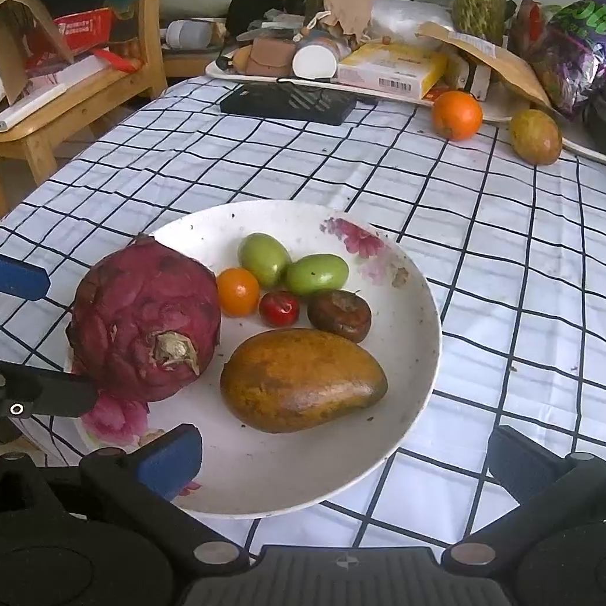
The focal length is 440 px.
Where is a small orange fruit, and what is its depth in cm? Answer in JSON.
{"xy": [237, 291], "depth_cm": 24.0}
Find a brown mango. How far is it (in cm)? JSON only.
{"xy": [303, 381], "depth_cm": 18.9}
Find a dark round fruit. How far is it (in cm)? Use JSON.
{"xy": [340, 315], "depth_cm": 23.2}
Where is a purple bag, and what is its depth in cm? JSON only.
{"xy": [603, 40], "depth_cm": 36.0}
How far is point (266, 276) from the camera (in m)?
0.25
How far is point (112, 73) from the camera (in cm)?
69.1
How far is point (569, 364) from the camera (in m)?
0.24
